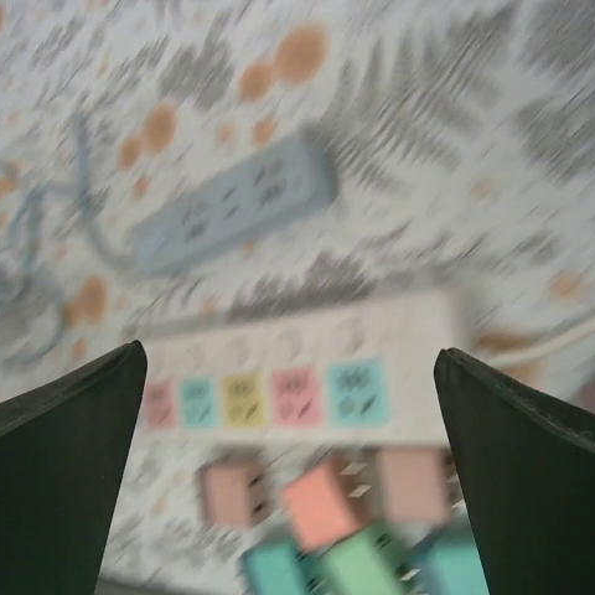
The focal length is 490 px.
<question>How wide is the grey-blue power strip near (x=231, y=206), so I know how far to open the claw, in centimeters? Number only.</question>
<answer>4.9</answer>
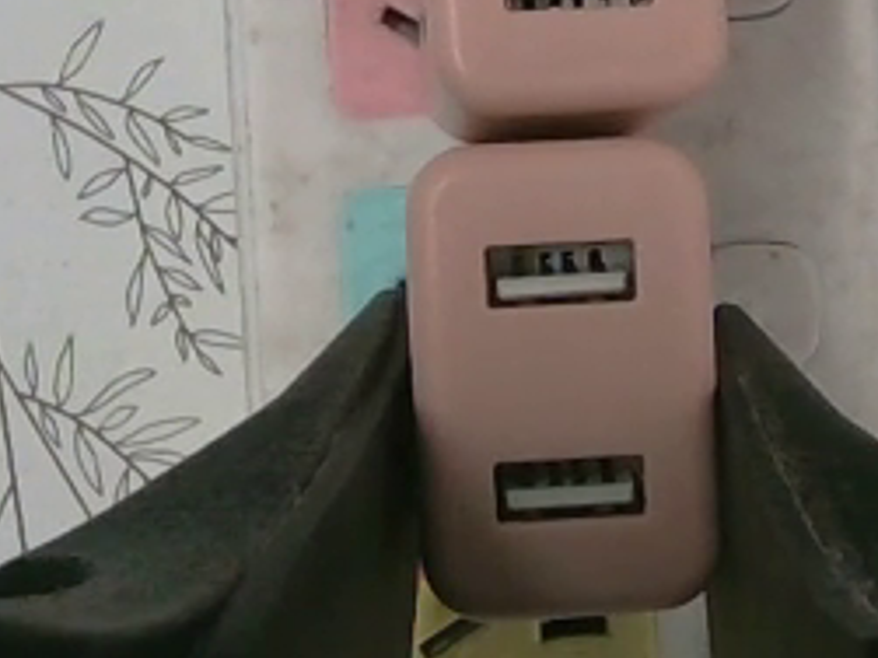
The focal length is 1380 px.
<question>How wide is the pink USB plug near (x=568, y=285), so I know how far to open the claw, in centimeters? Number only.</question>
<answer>2.5</answer>
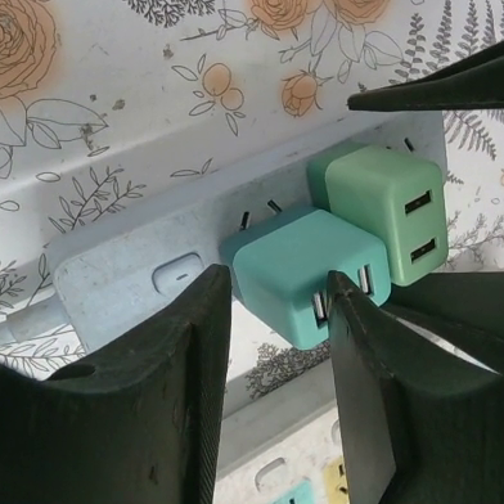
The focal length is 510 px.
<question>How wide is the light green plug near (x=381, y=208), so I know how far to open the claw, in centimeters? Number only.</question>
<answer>3.1</answer>
